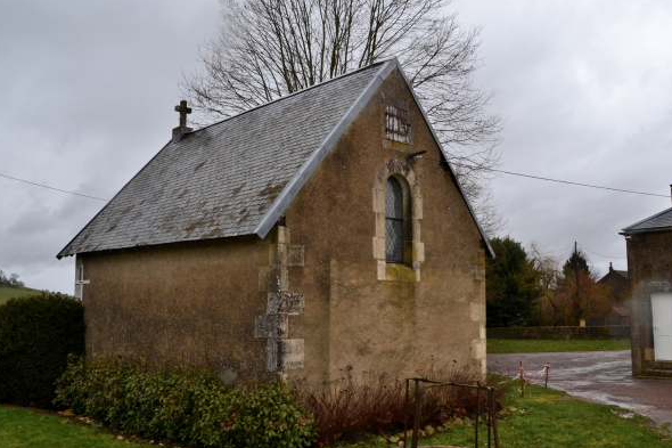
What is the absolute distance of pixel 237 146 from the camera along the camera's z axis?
1325 centimetres

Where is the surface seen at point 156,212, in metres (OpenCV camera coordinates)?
(-3.80, -0.24, 13.09)

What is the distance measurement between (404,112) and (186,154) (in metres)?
5.93

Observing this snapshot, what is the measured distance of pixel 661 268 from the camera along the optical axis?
1910 cm

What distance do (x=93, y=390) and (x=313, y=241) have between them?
544 cm

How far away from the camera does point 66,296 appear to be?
46.9ft

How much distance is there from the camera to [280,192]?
9.73 meters

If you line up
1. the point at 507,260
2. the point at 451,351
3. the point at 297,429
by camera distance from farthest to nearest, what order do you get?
the point at 507,260 > the point at 451,351 > the point at 297,429

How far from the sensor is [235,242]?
10163mm

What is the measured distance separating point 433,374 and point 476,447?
408cm

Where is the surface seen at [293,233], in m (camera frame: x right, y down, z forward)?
(-0.67, 0.14, 9.74)

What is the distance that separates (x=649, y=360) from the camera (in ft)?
62.2

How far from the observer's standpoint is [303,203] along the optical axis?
32.7 ft

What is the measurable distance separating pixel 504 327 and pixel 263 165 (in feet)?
100

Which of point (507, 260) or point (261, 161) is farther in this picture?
point (507, 260)

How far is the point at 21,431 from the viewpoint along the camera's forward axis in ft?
33.9

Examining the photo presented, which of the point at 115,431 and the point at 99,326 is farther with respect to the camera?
the point at 99,326

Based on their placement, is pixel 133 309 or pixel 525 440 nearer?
pixel 525 440

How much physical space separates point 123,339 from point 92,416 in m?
1.69

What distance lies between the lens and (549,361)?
78.3 ft

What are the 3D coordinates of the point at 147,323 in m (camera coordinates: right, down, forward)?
(-3.65, 1.92, 11.96)

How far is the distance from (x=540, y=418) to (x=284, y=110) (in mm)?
7895

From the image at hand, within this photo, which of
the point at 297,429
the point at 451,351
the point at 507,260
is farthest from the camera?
the point at 507,260
